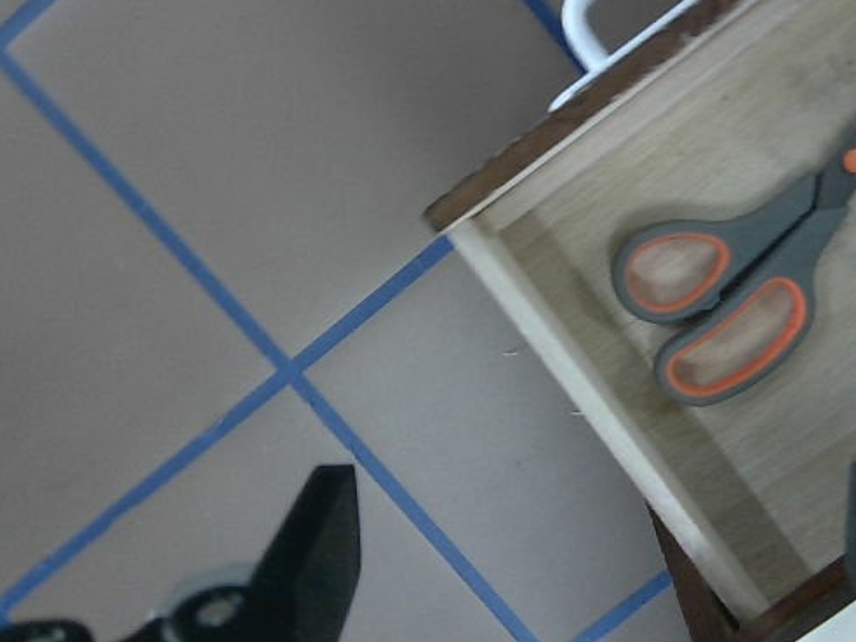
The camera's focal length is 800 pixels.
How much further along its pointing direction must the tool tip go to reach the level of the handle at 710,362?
0.160 meters.
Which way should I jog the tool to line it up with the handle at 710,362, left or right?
Right.
